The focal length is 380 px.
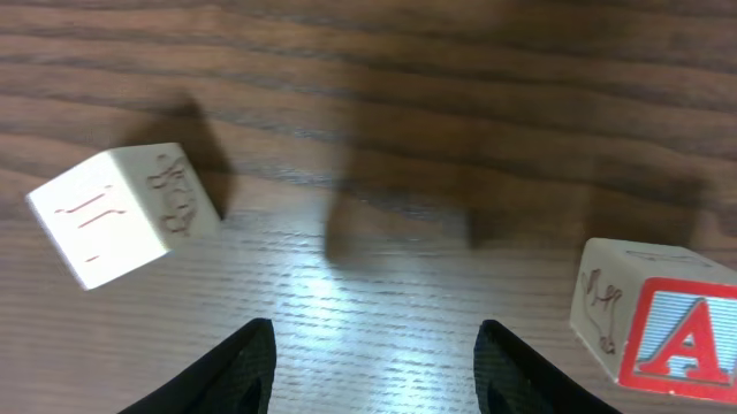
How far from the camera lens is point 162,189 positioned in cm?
10.3

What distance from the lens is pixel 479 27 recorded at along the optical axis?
10.4 cm

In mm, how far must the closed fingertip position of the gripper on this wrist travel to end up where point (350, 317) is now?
34

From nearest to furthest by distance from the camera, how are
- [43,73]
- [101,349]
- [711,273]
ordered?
[711,273] → [43,73] → [101,349]

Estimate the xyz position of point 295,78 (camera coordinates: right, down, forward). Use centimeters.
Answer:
(-2.3, -3.9, 11.3)

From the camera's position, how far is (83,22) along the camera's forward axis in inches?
4.58

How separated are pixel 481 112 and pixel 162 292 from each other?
0.412ft

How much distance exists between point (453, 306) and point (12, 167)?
0.161 meters

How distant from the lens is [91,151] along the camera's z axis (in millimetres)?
126

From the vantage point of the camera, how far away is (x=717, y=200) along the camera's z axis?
10.7 centimetres

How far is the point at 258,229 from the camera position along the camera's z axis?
125 millimetres

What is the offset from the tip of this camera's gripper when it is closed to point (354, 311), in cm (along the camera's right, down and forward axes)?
(-0.5, 0.2, 3.3)

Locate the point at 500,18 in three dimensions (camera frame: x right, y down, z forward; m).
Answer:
(0.036, -0.052, 0.103)

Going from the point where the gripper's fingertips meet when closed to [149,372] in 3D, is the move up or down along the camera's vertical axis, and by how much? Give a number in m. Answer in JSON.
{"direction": "down", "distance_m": 0.030}

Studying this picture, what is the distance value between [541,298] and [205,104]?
0.124 metres

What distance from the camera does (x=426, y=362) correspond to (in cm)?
12.9

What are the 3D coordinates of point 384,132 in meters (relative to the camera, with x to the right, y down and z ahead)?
(0.004, -0.023, 0.114)

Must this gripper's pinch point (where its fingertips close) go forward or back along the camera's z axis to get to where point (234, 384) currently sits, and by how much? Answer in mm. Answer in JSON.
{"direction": "back", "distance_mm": 25}

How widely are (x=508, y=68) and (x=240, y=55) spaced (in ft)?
0.261

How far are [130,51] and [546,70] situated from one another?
0.414 feet

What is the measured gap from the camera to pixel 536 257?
0.117 metres

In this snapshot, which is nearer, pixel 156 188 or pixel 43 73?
pixel 156 188

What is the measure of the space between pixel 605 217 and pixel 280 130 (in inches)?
4.04

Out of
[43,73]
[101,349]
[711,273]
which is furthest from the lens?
[101,349]

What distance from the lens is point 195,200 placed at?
115mm

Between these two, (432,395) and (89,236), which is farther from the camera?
(432,395)

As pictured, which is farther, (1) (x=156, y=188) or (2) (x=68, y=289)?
(2) (x=68, y=289)
